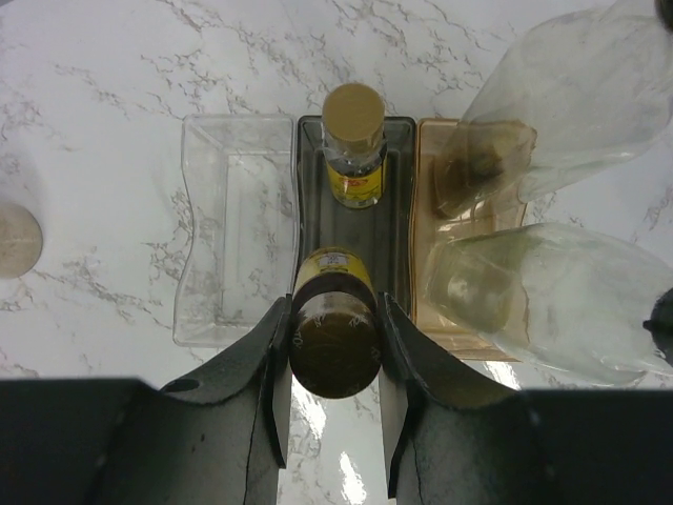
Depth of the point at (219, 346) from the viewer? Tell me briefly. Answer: The estimated depth of the point at (219, 346) from the camera is 33.5cm.
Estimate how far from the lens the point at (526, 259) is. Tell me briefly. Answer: The estimated depth of the point at (526, 259) from the camera is 16.4cm.
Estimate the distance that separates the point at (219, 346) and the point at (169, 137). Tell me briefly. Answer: A straight line from the point at (219, 346) to the point at (169, 137) would be 18.2cm long.
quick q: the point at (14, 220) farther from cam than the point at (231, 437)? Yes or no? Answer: Yes.
